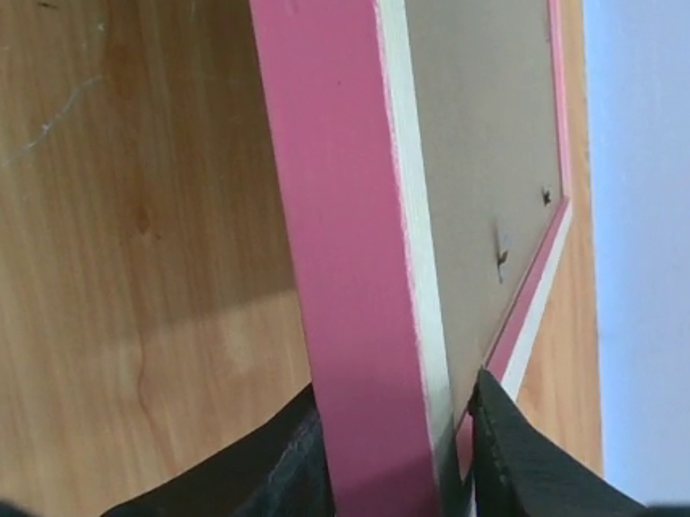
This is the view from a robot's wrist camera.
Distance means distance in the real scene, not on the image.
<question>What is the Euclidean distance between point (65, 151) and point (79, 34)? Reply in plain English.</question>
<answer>The actual distance between point (65, 151) and point (79, 34) is close to 3.8 cm.</answer>
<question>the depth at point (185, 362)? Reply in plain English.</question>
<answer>By my estimate, point (185, 362) is 26.0 cm from the camera.</answer>
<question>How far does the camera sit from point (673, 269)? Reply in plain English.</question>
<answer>The z-distance from the camera to point (673, 269) is 58.2 cm.</answer>
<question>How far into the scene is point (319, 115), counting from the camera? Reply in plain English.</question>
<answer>The range from the camera to point (319, 115) is 10.2 cm.</answer>
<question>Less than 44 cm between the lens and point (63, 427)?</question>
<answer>Yes</answer>
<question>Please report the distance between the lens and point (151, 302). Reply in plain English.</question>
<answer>The estimated depth of point (151, 302) from the camera is 24.9 cm.</answer>
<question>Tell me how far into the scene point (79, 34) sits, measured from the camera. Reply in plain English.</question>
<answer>From the viewpoint of this photo, point (79, 34) is 23.5 cm away.</answer>
